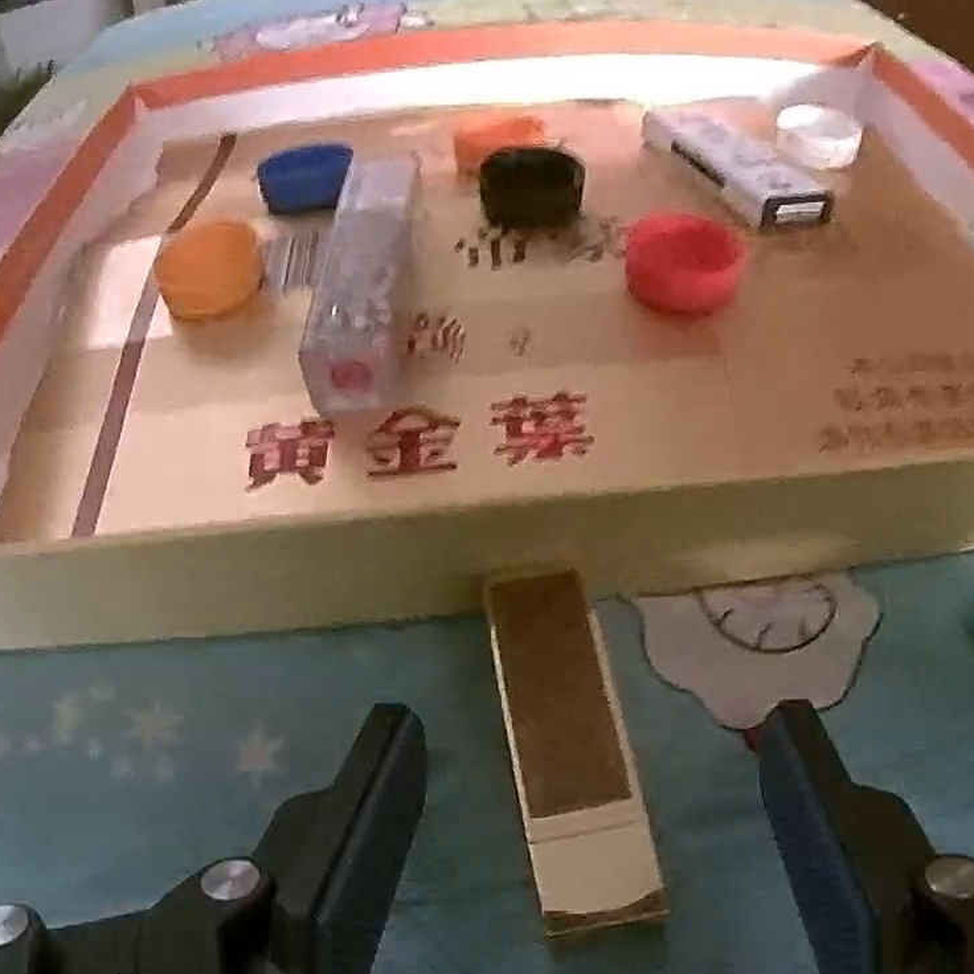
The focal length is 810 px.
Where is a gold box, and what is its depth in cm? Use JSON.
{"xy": [572, 758], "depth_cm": 11.4}
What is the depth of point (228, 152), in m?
0.257
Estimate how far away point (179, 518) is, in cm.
15.4
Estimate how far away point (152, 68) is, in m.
0.351
